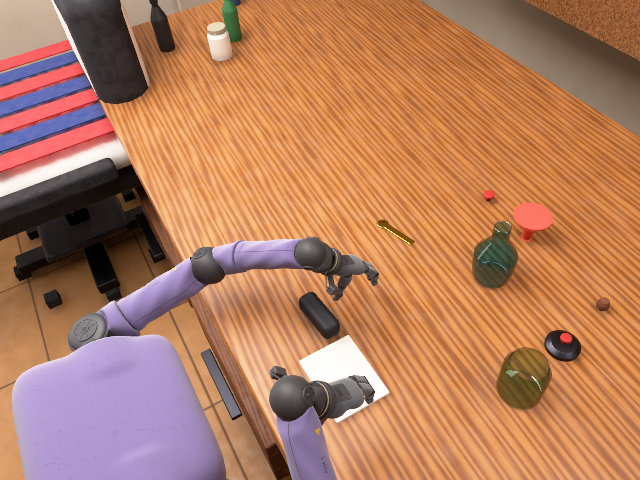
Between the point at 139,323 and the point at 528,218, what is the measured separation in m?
1.02

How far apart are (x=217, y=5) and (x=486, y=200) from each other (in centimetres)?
167.9

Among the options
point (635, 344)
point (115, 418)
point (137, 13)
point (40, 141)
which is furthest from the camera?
point (137, 13)

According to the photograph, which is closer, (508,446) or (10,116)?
(508,446)

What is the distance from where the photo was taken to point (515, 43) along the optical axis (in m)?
3.54

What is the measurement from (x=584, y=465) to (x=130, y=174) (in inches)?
74.70

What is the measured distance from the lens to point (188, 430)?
1.12 meters

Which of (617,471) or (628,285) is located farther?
(628,285)

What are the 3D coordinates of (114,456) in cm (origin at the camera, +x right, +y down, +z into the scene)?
(-38.8, 40.8, 104.9)

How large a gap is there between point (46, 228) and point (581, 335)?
7.866 ft

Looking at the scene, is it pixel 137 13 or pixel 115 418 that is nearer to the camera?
pixel 115 418

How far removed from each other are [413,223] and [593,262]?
48.3 centimetres

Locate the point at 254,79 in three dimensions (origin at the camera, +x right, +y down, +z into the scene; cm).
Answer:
(-25.4, -62.3, 215.7)

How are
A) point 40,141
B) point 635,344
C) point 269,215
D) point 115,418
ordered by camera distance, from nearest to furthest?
point 115,418 → point 635,344 → point 269,215 → point 40,141

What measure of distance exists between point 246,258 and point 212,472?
0.46 metres

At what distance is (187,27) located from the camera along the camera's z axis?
2.48 m

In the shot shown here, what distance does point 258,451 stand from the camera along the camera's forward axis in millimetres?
2121

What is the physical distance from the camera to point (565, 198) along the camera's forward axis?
1622 mm

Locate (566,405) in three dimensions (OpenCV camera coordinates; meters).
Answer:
(0.538, 0.361, 1.213)

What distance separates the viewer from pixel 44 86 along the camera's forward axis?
2.34 meters

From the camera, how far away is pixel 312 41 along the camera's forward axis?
2318 mm

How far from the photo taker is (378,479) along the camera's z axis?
3.732 feet

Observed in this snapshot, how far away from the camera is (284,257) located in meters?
1.22
